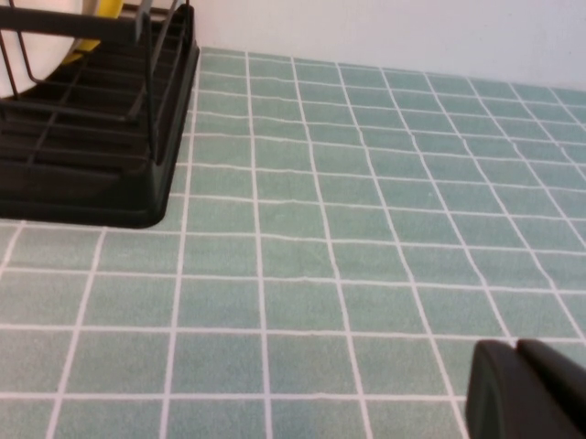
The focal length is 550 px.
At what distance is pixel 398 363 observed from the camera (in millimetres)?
287

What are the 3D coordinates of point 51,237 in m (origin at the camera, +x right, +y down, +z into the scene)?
(-0.133, 0.006, 0.318)

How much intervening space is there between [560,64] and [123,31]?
1.500ft

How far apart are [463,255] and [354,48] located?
0.26m

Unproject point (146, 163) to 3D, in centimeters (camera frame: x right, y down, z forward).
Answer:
(-8.1, -3.7, 32.5)

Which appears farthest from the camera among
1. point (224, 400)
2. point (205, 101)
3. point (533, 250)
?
point (205, 101)

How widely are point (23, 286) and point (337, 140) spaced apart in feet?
0.82

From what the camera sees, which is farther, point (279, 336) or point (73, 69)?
point (73, 69)

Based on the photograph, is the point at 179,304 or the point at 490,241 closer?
the point at 179,304

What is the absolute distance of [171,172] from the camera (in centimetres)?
37.1

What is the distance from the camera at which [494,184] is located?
0.42 m

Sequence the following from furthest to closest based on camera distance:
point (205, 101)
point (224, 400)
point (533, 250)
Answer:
point (205, 101) → point (533, 250) → point (224, 400)

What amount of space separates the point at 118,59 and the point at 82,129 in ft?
0.37

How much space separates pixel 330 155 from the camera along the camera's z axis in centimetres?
42.1

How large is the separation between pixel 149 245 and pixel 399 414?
0.17 m

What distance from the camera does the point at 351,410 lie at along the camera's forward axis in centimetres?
26.4

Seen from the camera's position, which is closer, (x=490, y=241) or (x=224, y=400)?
(x=224, y=400)

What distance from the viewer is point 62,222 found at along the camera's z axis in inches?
12.93

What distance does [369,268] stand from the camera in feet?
1.10

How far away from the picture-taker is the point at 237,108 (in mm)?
451

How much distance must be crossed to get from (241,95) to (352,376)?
0.902 feet

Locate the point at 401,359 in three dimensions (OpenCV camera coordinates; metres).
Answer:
(0.060, 0.070, 0.289)

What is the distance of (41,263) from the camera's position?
0.991ft
